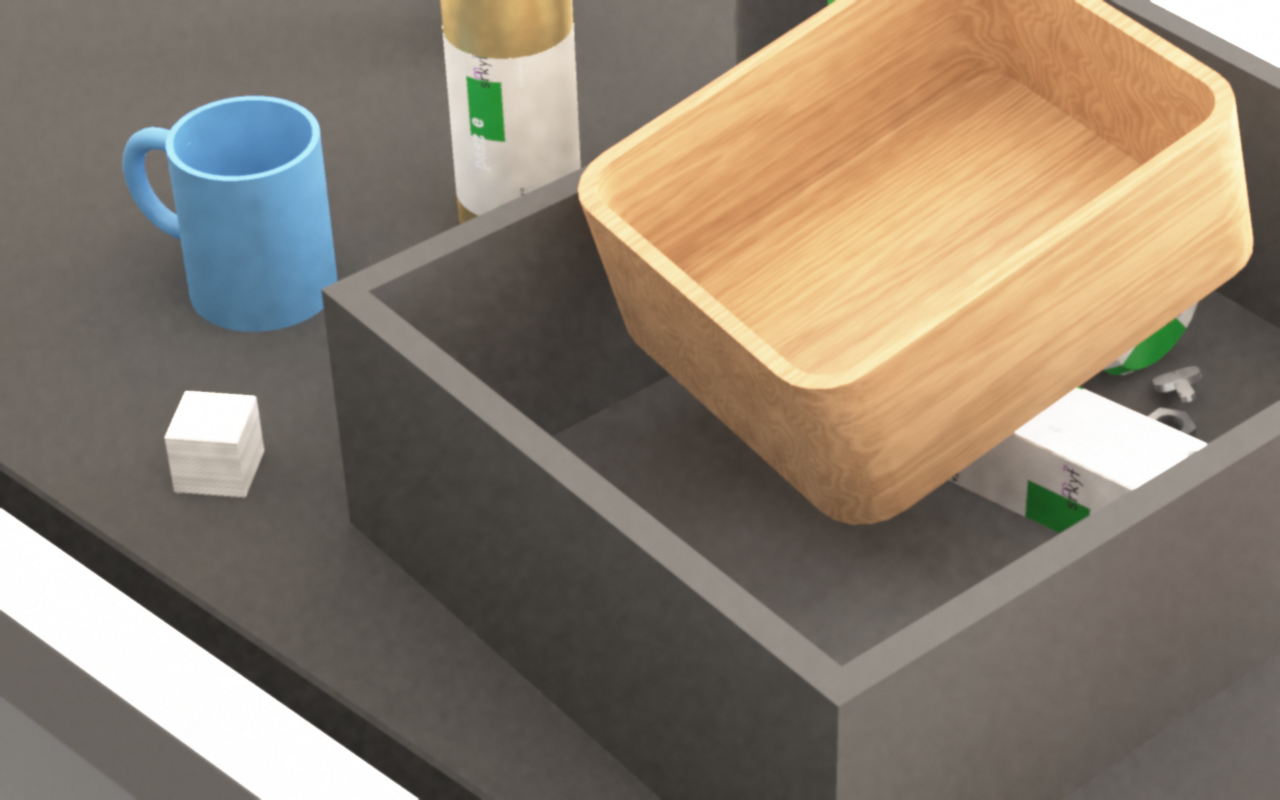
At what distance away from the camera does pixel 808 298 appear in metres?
1.121

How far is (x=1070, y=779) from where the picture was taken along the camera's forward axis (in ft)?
3.336

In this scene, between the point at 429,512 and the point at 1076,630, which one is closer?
the point at 1076,630

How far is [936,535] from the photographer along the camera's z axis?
1.131 metres

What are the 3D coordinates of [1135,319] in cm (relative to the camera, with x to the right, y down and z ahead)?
(18.8, -3.1, 105.5)

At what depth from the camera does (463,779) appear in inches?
40.82

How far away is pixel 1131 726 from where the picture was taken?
1.027 metres

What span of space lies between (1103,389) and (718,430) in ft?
0.554

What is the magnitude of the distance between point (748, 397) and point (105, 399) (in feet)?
1.083

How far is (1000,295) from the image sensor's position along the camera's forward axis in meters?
1.002

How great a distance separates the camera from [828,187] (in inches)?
45.79

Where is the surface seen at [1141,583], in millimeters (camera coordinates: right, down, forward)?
(177, 65, 980)

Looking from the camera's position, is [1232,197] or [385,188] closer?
[1232,197]

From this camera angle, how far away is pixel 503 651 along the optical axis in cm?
108.3

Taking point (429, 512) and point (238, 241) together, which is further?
point (238, 241)

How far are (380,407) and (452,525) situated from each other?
5.4 cm

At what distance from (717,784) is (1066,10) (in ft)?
1.132
